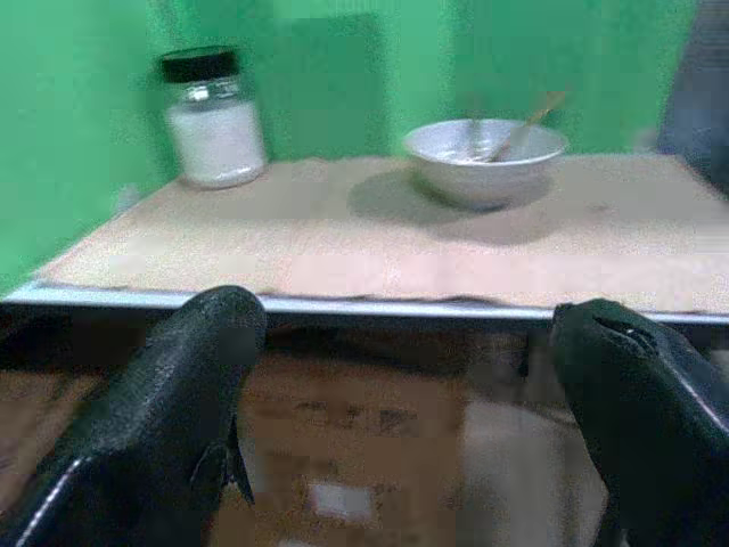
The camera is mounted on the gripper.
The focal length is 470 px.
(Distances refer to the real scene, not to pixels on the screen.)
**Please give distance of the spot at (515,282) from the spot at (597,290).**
about 5.9 cm

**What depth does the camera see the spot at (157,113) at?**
about 56.8 cm

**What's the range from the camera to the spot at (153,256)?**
about 44.3 cm

